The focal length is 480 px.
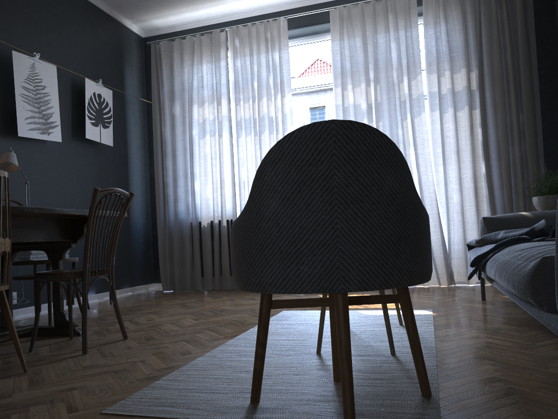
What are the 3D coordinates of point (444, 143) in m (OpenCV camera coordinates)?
(1.53, -0.68, 4.45)

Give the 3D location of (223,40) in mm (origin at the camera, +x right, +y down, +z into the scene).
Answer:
(-596, -1907, 5208)

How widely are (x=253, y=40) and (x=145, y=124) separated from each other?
1.59m

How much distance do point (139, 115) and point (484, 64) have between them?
3631 mm

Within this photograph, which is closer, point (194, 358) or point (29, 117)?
point (194, 358)

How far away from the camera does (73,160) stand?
4411 millimetres

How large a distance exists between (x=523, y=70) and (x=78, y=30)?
13.5ft

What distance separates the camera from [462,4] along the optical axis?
14.6 ft

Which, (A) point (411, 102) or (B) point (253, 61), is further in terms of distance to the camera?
(B) point (253, 61)

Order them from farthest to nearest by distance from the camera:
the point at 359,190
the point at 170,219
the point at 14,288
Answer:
the point at 170,219
the point at 14,288
the point at 359,190

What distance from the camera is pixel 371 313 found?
3.06 m

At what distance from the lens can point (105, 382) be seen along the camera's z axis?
1837 mm

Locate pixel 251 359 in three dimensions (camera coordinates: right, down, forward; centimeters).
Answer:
(-12, 60, 204)

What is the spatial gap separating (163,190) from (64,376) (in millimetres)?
3534

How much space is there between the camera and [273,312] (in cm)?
335

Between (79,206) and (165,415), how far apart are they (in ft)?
11.3

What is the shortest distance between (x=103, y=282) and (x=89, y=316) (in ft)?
3.61

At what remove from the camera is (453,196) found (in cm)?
442

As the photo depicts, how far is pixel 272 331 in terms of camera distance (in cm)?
266

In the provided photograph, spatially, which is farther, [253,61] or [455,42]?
[253,61]

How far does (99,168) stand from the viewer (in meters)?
4.76

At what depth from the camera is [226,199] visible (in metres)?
5.15

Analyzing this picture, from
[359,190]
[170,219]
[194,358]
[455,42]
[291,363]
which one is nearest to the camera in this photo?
[359,190]
